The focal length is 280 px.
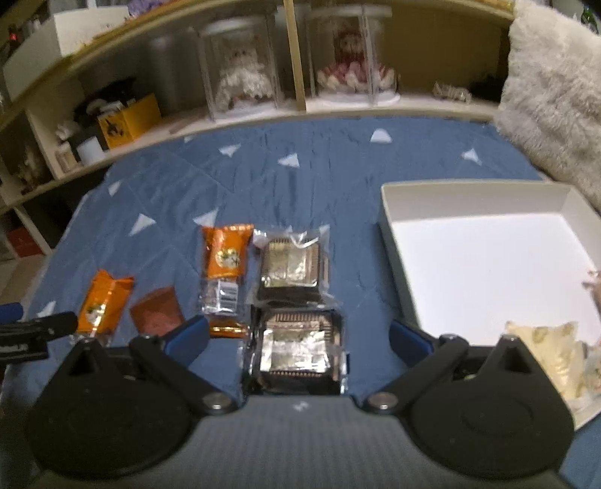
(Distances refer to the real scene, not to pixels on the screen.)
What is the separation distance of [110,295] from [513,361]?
0.31 m

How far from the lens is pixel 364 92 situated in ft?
1.59

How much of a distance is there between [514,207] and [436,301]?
0.638 ft

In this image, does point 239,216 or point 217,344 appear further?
point 239,216

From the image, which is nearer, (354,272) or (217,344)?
(217,344)

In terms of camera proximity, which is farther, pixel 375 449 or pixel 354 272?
pixel 354 272

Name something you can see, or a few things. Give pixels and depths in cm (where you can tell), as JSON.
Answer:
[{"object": "yellow box", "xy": [129, 120], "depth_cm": 54.0}, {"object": "matching dark snack", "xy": [291, 267], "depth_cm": 24.2}, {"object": "white box", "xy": [488, 263], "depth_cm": 24.9}, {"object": "fluffy white cushion", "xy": [556, 94]}, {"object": "wooden shelf", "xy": [263, 117], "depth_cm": 50.0}, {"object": "orange bar", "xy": [224, 260], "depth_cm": 25.5}]

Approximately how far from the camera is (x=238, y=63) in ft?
1.50

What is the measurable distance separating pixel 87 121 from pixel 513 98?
1.03m

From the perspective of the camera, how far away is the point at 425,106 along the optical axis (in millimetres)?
486

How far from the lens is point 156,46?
0.56 metres

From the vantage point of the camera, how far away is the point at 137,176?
415 millimetres

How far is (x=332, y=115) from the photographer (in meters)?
0.49

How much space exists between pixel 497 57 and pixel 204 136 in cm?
87.6

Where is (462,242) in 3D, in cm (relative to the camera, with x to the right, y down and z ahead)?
(18.0, -1.4, 27.2)

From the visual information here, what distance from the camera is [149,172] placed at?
1.368ft

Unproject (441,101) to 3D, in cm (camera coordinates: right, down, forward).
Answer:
(32.5, -35.3, 50.9)

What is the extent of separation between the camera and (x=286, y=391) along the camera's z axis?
0.19 m
